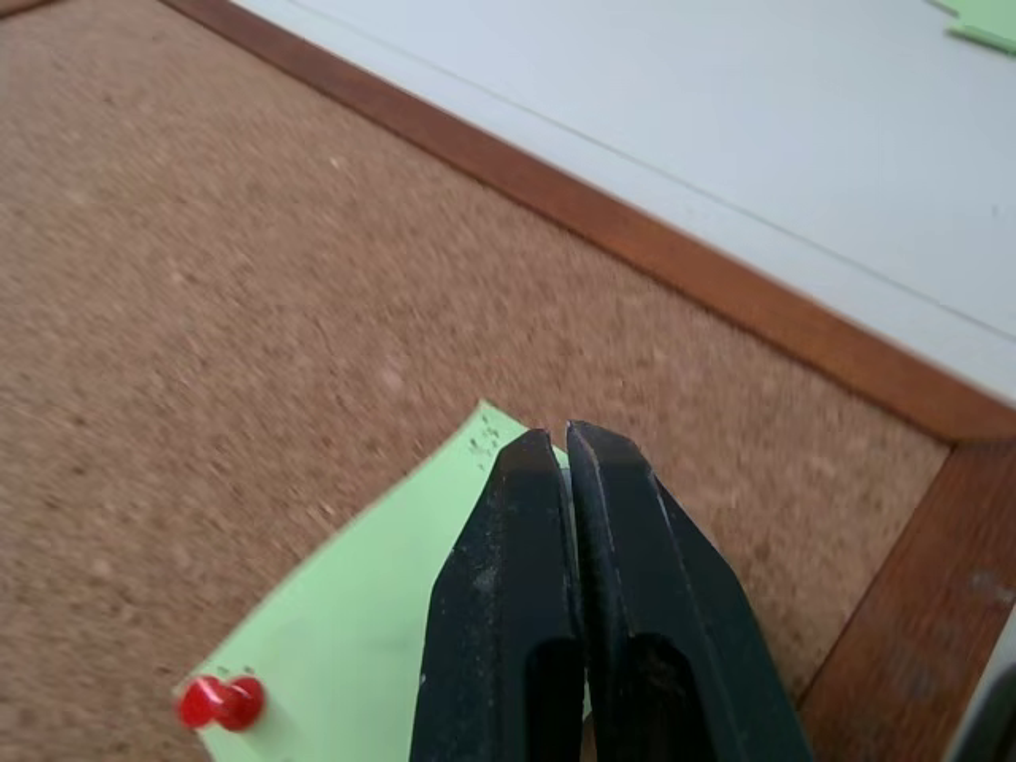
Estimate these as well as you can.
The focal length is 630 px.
Operator: How long is the red pushpin near <219, 702> in actual size?
Robot: Around 1.3 cm.
Operator: From where this photo was taken, how far away is the red pushpin near <219, 702>?
Robot: Around 9.4 cm.
